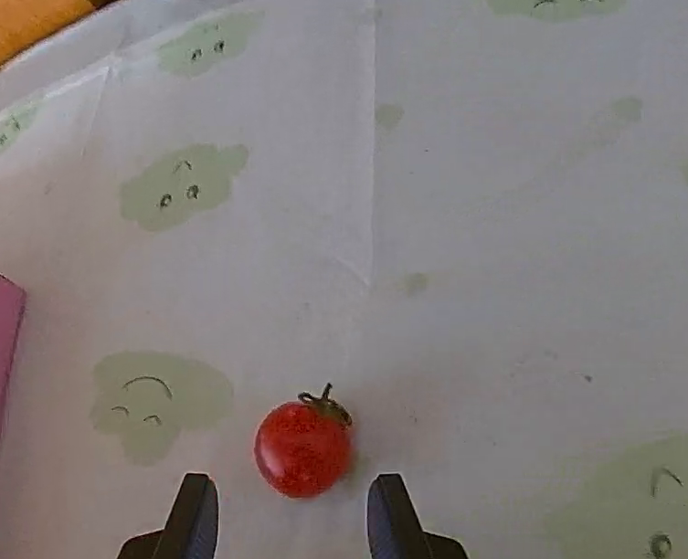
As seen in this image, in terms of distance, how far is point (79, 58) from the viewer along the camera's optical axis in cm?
33.3

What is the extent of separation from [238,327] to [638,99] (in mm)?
171

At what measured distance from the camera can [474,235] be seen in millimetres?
181

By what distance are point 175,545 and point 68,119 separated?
0.981 feet

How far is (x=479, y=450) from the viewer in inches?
6.00

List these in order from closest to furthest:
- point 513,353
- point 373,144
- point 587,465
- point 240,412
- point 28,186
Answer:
point 587,465, point 513,353, point 240,412, point 373,144, point 28,186

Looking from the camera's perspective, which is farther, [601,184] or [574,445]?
[601,184]

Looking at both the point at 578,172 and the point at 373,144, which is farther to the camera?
the point at 373,144

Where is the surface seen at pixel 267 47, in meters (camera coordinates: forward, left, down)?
(0.260, 0.036, -0.116)

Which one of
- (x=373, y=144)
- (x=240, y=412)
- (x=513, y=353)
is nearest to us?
(x=513, y=353)

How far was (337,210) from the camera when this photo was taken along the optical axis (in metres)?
0.20

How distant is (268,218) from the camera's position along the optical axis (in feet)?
0.70

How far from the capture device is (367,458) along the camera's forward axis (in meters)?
0.16

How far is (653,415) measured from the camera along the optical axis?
139mm

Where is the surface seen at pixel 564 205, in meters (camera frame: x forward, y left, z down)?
(0.175, -0.073, -0.026)

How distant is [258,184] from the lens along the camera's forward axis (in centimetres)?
22.4

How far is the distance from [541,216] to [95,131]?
0.24 meters

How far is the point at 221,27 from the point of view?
28.2cm

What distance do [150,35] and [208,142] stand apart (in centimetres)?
12.2

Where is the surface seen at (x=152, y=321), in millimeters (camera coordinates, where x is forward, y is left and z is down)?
(214, 76, 16)

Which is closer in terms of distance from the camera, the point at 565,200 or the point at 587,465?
the point at 587,465

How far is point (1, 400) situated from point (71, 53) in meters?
0.25

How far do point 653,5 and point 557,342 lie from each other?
159 mm
